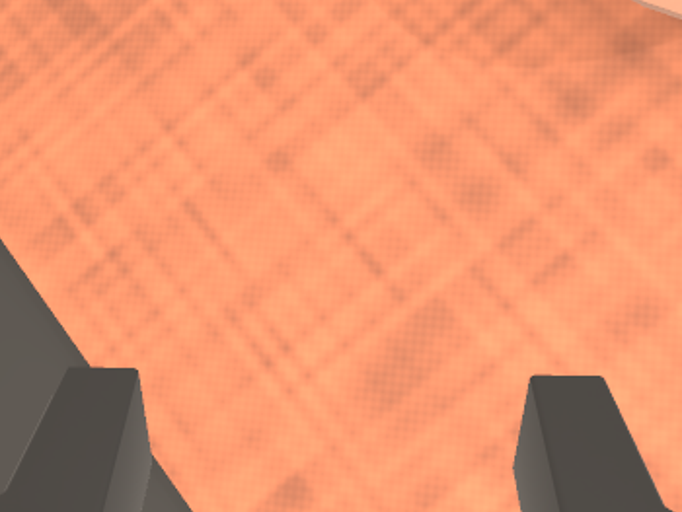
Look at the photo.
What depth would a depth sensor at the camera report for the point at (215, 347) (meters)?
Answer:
0.202
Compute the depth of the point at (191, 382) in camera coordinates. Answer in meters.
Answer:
0.201
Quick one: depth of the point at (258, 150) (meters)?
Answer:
0.211
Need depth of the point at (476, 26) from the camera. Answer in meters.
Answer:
0.209
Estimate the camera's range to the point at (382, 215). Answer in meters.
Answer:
0.202
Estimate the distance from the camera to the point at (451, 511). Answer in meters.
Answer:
0.185
